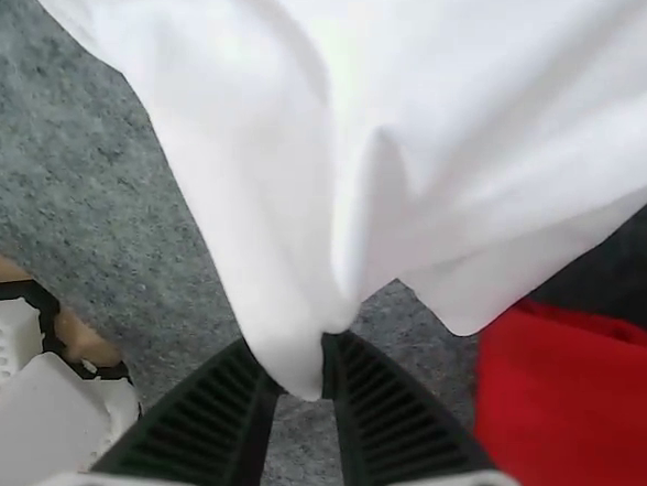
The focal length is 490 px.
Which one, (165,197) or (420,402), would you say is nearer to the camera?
(420,402)

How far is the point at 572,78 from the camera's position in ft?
0.370

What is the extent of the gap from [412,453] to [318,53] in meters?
0.094

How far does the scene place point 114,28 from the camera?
0.131 metres

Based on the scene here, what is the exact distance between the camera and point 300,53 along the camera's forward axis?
0.408ft

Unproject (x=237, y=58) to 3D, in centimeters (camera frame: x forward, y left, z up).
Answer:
(12.6, 2.1, 4.6)

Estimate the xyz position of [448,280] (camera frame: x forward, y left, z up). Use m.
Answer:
(0.131, -0.033, -0.010)

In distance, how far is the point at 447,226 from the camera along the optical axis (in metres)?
0.127

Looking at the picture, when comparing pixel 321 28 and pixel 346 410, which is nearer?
pixel 346 410

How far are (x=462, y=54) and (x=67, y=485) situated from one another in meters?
0.113

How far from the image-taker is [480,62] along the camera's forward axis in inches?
4.50

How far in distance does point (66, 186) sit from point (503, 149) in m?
0.148

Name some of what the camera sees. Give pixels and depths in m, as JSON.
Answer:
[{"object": "red shirt", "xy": [572, 408], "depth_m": 0.124}, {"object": "white shirt", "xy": [396, 129], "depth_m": 0.122}]

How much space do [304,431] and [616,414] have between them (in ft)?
0.442

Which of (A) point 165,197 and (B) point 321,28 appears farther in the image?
(A) point 165,197

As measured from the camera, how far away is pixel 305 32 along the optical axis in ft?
0.405

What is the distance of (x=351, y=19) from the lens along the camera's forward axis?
0.120 meters

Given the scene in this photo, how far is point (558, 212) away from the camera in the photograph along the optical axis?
0.119m
